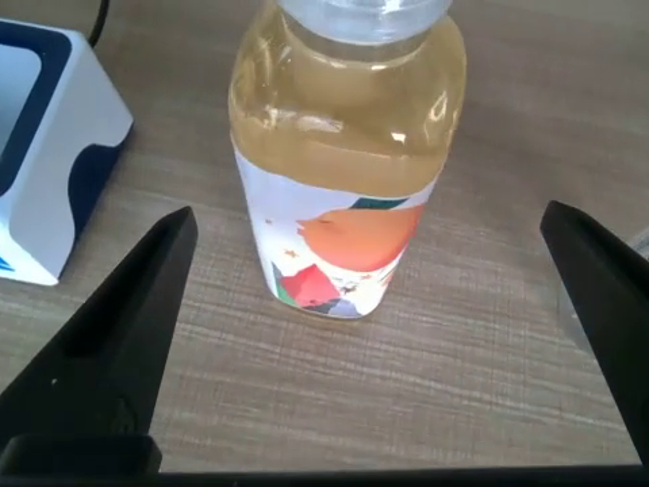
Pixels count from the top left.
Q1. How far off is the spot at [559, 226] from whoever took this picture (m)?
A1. 0.106

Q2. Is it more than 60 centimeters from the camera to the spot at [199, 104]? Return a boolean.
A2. False

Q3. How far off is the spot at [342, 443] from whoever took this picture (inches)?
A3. 8.0

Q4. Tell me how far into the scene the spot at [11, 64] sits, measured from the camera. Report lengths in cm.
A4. 20.7

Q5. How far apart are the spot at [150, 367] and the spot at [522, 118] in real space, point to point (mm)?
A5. 284

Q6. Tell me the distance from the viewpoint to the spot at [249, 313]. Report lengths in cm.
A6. 22.7

